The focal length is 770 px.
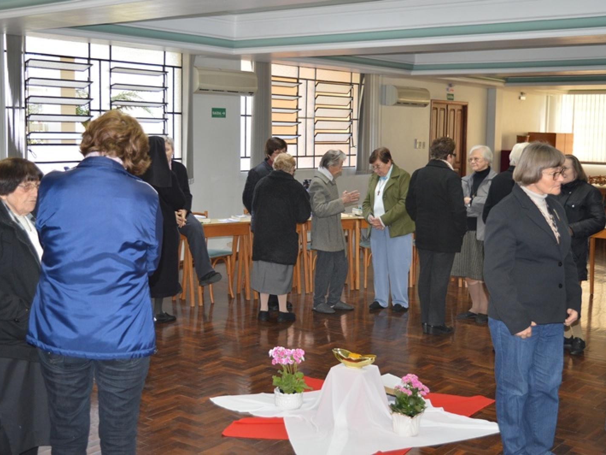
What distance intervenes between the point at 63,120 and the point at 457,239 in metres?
5.16

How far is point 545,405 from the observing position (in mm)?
3626

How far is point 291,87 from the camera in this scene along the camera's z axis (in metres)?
12.1

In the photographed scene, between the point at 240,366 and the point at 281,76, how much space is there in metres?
7.12

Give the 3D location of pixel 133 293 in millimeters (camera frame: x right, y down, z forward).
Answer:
(-598, 233, 2721)

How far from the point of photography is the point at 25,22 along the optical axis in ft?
23.8

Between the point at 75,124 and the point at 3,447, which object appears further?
the point at 75,124

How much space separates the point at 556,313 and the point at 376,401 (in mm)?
1251

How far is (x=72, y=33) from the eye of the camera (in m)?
8.24

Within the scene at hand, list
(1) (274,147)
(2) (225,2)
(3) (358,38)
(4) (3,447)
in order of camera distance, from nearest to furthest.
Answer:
(4) (3,447)
(2) (225,2)
(1) (274,147)
(3) (358,38)

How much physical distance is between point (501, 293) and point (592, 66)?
9045 millimetres

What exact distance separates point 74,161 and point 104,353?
23.5 feet

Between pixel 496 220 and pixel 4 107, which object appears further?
pixel 4 107

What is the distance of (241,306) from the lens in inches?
301

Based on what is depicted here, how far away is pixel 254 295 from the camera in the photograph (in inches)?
318

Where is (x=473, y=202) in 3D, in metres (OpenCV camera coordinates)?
(1.52, -0.23, 6.80)

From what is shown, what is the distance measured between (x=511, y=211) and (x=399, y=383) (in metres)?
1.86

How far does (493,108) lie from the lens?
16.5 m

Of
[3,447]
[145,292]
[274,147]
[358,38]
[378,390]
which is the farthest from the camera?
[358,38]

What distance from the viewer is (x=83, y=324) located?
105 inches

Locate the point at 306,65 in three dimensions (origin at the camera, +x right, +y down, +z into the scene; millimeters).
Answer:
(56, -2320, 10993)

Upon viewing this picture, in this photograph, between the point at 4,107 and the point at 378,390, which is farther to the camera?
the point at 4,107

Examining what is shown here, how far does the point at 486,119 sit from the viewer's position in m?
16.6
